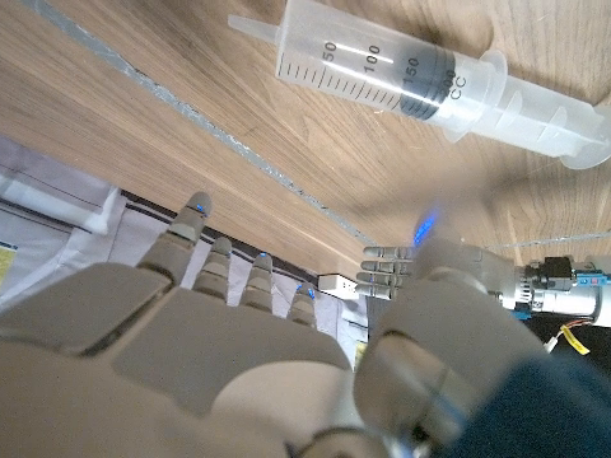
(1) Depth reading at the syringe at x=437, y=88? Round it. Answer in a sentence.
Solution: The syringe at x=437, y=88 appears at a camera distance of 8 in.
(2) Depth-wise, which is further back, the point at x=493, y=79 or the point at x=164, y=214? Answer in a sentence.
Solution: Between the point at x=493, y=79 and the point at x=164, y=214, the more distant from the lens is the point at x=164, y=214.
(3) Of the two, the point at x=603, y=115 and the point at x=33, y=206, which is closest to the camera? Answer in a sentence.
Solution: Checking the point at x=603, y=115 against the point at x=33, y=206, the one with less depth is the point at x=603, y=115.
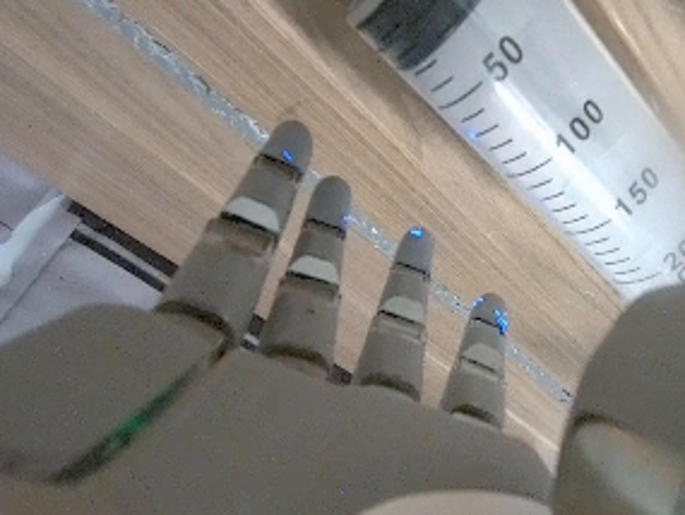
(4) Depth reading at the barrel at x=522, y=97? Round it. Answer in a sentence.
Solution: The barrel at x=522, y=97 appears at a camera distance of 5 in.
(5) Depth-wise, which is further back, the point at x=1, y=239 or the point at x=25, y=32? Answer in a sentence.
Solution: Between the point at x=1, y=239 and the point at x=25, y=32, the more distant from the lens is the point at x=1, y=239.
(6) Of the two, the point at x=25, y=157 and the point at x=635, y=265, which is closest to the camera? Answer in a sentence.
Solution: Checking the point at x=25, y=157 against the point at x=635, y=265, the one with less depth is the point at x=635, y=265.
